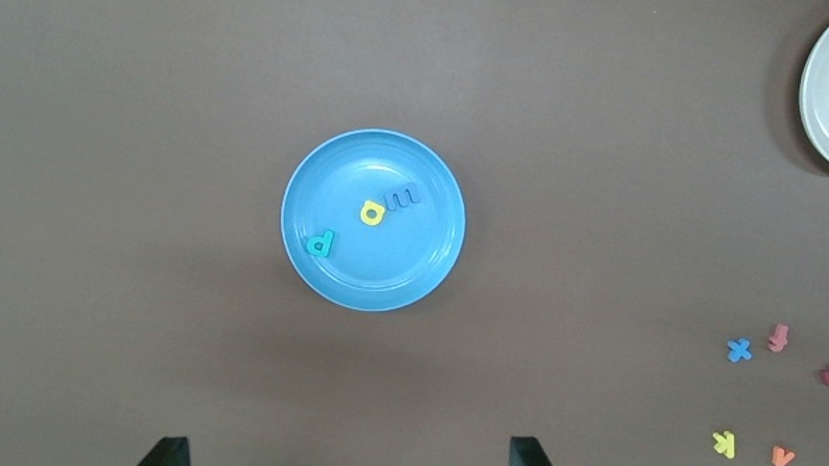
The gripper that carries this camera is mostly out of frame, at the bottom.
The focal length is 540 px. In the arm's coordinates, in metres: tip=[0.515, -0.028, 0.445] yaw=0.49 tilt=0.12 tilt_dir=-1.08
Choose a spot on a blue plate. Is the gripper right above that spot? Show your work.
Blue plate: at (373, 210)
Where the gripper would land: (376, 219)
Gap right in the picture: about -0.003 m
Gap up in the picture: about 0.009 m
Picture right, in the arm's axes = (cos(yaw), sin(yaw)) = (cos(0.49), sin(0.49)) = (0.882, 0.471)
Picture up, in the arm's axes = (-sin(yaw), cos(yaw)) = (-0.471, 0.882)
Move = gap right * picture right + gap up * picture up = -0.003 * (0.882, 0.471) + 0.009 * (-0.471, 0.882) = (-0.007, 0.007) m
Goal = tip + move = (0.515, -0.028) + (-0.007, 0.007) = (0.508, -0.021) m
Length of the move = sqrt((-0.007)^2 + 0.007^2) = 0.010 m
Lined up (within 0.02 m)? 0.010 < 0.02, so yes
